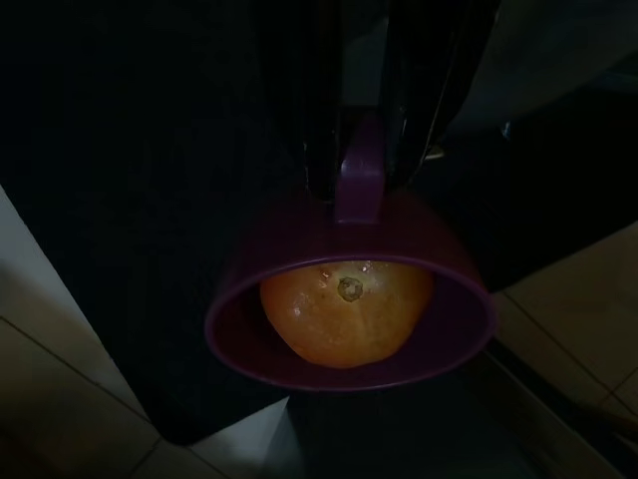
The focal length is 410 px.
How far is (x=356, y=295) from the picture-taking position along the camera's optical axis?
12.0cm

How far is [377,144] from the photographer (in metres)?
0.085

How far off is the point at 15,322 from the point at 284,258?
745 millimetres

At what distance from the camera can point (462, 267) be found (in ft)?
0.363

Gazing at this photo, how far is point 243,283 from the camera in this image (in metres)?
0.103

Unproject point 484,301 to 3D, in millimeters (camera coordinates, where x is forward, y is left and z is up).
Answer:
(123, -51, -20)

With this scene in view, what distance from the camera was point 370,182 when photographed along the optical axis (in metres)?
0.090

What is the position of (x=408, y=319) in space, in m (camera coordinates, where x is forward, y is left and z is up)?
(0.134, -0.029, -0.028)

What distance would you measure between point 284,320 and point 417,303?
0.045m

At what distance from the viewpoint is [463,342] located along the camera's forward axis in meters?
0.148

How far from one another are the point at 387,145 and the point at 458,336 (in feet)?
0.306

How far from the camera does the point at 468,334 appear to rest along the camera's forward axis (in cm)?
14.6

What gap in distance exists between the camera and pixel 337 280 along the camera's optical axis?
0.118 meters

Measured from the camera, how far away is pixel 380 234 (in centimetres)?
10.1

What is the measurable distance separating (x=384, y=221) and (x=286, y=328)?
0.165ft

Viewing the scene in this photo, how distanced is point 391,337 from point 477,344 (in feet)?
0.114

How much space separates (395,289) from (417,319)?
22 millimetres

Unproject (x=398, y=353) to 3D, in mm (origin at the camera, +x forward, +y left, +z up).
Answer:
(161, -31, -47)
